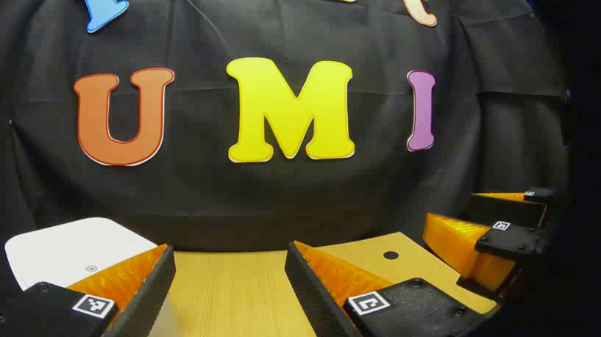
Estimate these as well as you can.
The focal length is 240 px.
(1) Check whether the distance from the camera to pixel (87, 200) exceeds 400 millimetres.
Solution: Yes.
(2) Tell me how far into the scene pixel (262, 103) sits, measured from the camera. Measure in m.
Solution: 0.561
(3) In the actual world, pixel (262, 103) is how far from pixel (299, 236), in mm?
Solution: 430
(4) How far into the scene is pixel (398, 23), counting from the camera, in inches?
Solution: 24.5
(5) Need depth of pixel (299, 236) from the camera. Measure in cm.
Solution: 66.7
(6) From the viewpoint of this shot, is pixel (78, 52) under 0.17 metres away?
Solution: No.
